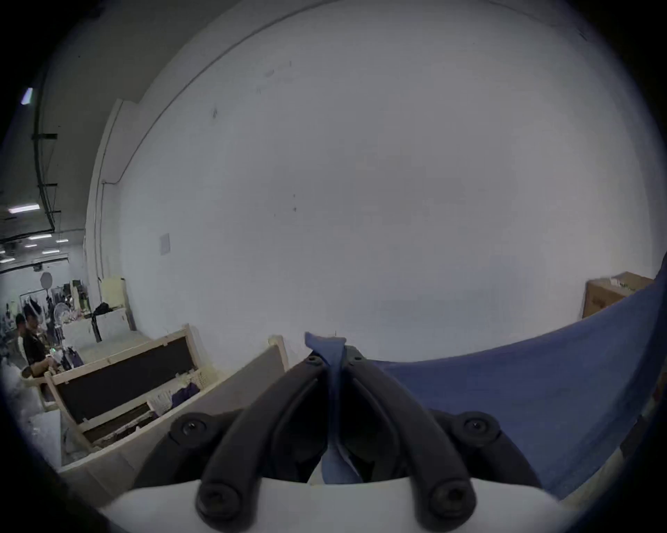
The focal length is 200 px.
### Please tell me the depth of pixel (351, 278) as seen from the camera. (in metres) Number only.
0.760

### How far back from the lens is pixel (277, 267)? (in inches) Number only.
34.2

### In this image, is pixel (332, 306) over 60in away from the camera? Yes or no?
No.

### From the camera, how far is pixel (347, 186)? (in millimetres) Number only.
718

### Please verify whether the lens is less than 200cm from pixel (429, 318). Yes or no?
Yes.

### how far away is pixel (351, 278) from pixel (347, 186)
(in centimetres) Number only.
35.7

